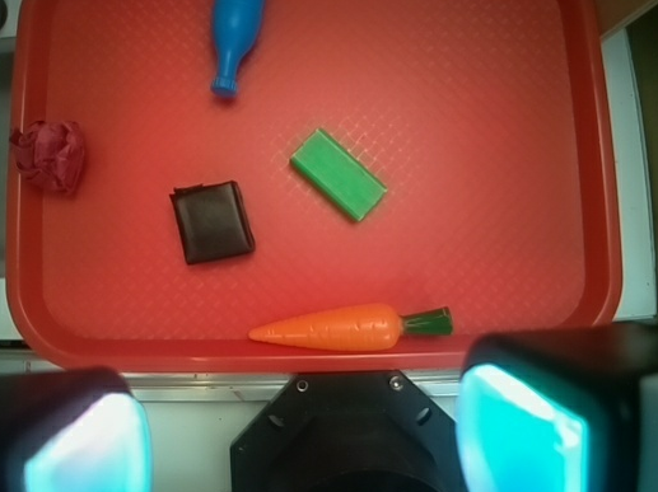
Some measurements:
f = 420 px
In the actual world, the red paper at column 51, row 154 is how far from the spot at pixel column 479, row 289? -> 289 millimetres
The spot at pixel column 59, row 216 is less than 110 millimetres from camera, true? -> no
Estimate depth: the red paper at column 51, row 154. -> 246 millimetres
The spot at pixel column 334, row 113 is how far from the camera? -> 283 millimetres
depth from camera for the spot at pixel column 479, row 289 -> 283 millimetres
Compute the depth of the spot at pixel column 196, row 219 in camera coordinates. -> 263 millimetres
Checking: how far is the spot at pixel column 374, row 362 from my camera right now? -> 262 millimetres
How far is the spot at pixel column 374, row 362 to the spot at pixel column 334, row 113? -> 165 millimetres
